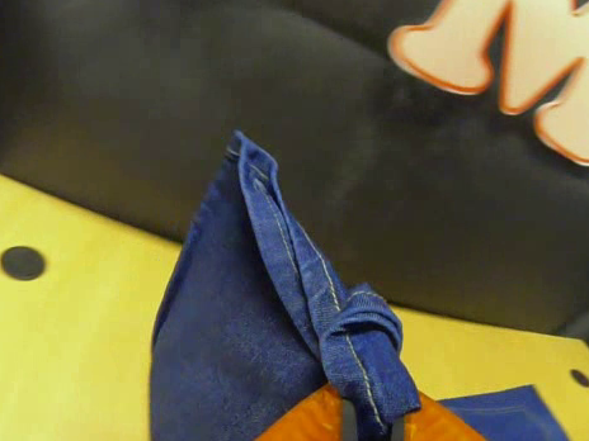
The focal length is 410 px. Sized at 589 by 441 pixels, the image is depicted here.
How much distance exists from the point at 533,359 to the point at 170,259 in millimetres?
592

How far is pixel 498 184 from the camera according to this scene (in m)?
0.471

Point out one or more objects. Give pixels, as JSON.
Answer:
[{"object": "denim", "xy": [232, 323]}]

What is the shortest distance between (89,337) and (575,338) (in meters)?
0.853

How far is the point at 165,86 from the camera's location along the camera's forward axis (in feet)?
1.292

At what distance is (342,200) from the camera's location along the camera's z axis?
1.577 feet

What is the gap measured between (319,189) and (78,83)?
317mm

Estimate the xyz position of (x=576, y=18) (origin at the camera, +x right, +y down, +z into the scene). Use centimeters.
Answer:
(31.7, -28.1, 33.8)

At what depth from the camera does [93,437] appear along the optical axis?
244 millimetres

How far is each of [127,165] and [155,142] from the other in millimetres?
50

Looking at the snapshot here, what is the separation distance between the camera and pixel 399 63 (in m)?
0.382

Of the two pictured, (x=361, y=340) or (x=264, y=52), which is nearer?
(x=361, y=340)

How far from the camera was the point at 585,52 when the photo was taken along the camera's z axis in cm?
36.3

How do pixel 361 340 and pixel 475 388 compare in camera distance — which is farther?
pixel 475 388

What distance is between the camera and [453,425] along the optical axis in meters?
0.101

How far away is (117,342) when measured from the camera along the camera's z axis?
340 mm

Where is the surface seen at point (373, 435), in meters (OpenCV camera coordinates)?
(0.021, 0.076, 0.108)

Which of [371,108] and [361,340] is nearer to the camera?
[361,340]
